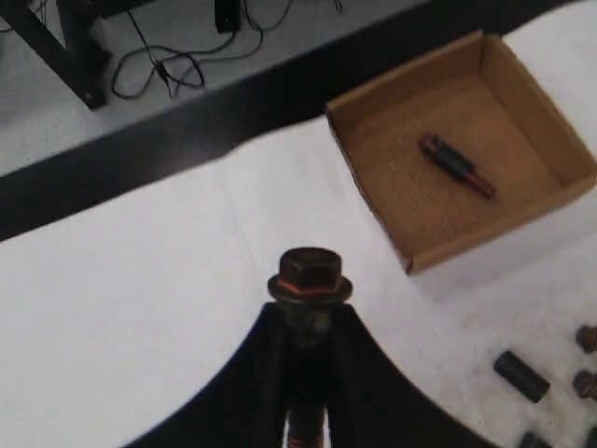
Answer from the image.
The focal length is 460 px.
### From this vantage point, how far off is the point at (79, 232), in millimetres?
430 mm

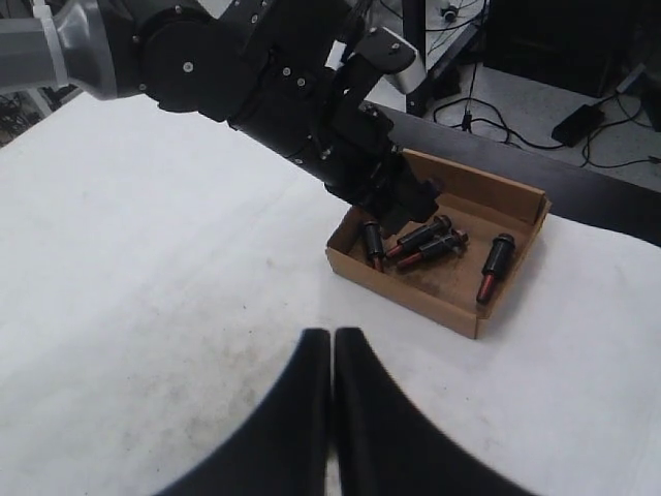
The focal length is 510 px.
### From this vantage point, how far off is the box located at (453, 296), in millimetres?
466 mm

